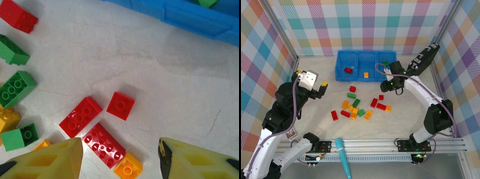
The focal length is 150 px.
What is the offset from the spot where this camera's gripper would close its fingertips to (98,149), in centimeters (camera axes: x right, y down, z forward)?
(-3.1, 5.6, 13.0)

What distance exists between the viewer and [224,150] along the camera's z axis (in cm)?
20.9

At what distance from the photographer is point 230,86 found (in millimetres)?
202

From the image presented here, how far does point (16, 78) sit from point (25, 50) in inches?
2.08

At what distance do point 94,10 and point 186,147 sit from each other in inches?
9.05

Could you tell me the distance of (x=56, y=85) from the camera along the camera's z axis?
0.816ft

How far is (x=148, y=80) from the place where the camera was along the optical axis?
0.221m

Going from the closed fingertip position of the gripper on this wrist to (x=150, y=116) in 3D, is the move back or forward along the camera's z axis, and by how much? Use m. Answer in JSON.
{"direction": "forward", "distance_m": 0.132}

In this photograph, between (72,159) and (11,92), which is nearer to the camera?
(72,159)

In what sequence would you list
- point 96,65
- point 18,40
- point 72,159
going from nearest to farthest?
point 72,159, point 96,65, point 18,40

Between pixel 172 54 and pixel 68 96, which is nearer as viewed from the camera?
pixel 172 54

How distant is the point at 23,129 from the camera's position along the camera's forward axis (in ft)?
0.792

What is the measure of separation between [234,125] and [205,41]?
126mm

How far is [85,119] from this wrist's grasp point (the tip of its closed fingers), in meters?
0.138

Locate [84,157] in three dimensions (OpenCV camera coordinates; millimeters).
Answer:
(-56, 116, 248)

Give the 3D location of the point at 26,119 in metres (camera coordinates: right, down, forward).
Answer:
(-0.164, 0.054, 0.264)

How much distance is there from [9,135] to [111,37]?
228mm

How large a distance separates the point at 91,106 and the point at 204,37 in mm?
189

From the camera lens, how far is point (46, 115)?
256 mm

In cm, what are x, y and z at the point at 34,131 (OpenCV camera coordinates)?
(-14.7, 7.3, 25.8)

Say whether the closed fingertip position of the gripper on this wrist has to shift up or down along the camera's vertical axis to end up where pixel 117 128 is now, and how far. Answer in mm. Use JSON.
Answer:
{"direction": "down", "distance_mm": 27}

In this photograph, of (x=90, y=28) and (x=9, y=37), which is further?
(x=9, y=37)

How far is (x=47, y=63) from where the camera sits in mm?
249

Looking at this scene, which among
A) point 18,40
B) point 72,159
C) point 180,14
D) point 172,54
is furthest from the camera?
point 18,40

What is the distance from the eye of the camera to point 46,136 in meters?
0.259

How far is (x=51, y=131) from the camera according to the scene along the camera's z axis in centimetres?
25.6

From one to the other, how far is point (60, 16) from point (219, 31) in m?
0.229
